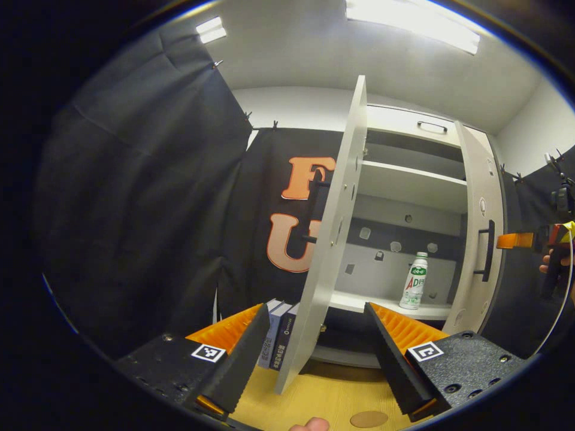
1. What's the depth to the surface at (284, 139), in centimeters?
118.6
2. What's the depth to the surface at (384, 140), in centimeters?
57.4
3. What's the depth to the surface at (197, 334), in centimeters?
8.6
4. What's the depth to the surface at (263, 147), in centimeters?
120.1
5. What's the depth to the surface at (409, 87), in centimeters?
124.3
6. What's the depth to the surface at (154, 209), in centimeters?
57.8
